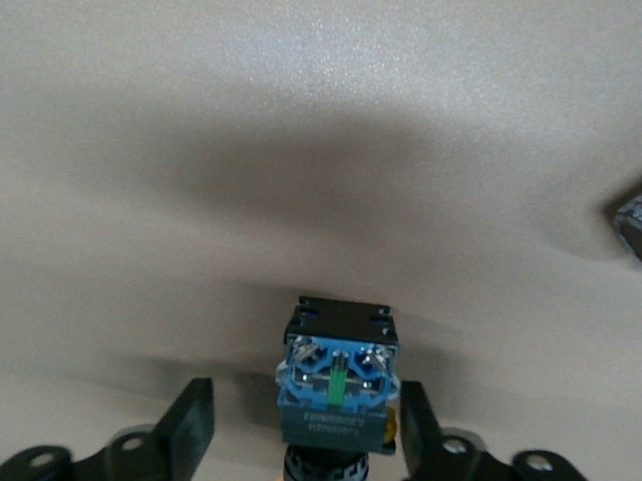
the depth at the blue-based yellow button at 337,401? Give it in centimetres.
13.0 centimetres.

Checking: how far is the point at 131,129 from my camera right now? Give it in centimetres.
13.9 centimetres.

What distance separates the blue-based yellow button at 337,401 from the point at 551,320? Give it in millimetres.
81 millimetres.

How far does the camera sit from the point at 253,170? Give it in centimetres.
14.0 centimetres.

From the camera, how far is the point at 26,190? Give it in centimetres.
14.7 centimetres.

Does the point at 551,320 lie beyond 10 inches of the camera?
No.

